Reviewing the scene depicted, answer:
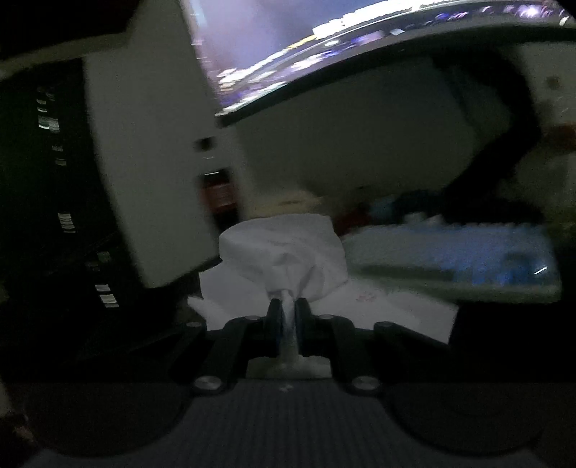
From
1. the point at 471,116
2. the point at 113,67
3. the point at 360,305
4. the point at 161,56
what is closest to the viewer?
the point at 360,305

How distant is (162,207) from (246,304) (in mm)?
1058

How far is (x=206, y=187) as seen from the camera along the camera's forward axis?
418mm

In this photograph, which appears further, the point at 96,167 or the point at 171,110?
the point at 96,167

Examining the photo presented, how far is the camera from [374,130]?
49.6 centimetres

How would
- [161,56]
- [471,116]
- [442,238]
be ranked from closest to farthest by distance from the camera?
[442,238] < [471,116] < [161,56]

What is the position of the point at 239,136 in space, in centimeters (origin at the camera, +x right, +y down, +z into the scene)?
(-13.3, -29.8, 73.3)

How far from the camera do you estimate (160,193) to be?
1044 millimetres

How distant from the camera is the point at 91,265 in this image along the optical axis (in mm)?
1015

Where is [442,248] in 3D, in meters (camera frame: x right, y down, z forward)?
(0.189, 0.011, 0.287)

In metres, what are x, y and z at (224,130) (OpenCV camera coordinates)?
(-0.183, -0.329, 0.754)

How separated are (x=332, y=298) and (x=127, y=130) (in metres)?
1.296

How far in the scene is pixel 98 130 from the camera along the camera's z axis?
3.147 feet

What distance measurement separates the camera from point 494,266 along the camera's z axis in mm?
220

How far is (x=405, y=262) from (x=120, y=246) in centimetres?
123.9

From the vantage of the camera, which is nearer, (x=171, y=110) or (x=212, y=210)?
(x=212, y=210)

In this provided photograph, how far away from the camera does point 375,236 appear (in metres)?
0.374

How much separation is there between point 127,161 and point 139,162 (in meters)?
0.087

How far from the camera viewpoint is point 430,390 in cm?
4.7

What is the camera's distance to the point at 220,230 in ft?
1.453

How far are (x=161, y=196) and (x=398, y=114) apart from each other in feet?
3.110

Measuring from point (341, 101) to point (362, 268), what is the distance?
38.0 cm

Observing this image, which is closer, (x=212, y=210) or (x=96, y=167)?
(x=212, y=210)
